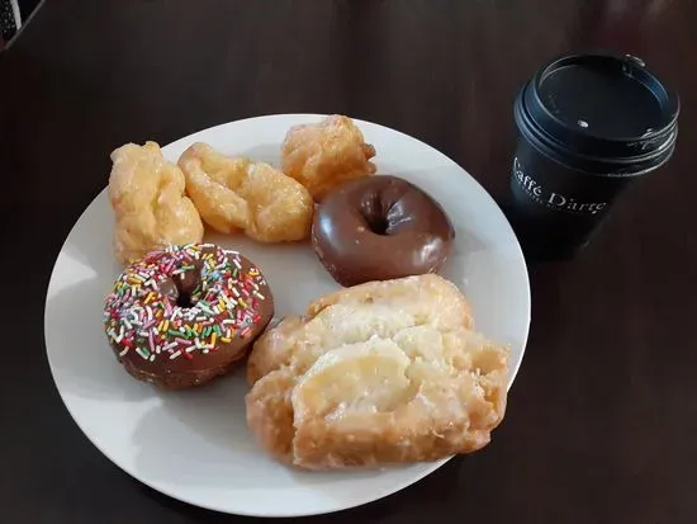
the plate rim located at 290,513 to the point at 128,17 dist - 42.5 centimetres
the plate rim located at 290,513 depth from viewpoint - 61.4 centimetres
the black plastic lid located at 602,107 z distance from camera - 66.4 centimetres
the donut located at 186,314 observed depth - 65.9 centimetres
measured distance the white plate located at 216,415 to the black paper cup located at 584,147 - 23.8 centimetres
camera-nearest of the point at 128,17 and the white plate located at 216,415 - the white plate located at 216,415
